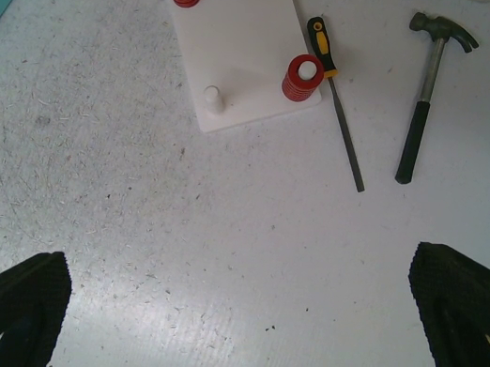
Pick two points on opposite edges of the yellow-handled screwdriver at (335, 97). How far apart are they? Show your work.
True size: about 17.4 cm
Endpoints: (313, 18), (362, 191)
Size in the image = sqrt((362 - 313)^2 + (191 - 18)^2) = 180 px
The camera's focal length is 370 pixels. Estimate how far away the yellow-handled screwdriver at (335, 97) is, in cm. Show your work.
Depth = focal length * true size / size in the image = 370 * 17.4 / 180 = 35.8 cm
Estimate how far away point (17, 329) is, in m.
0.083
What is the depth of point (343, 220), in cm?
34.6
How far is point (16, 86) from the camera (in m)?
0.368
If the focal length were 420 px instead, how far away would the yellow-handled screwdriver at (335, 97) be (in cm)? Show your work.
Depth = focal length * true size / size in the image = 420 * 17.4 / 180 = 40.6 cm
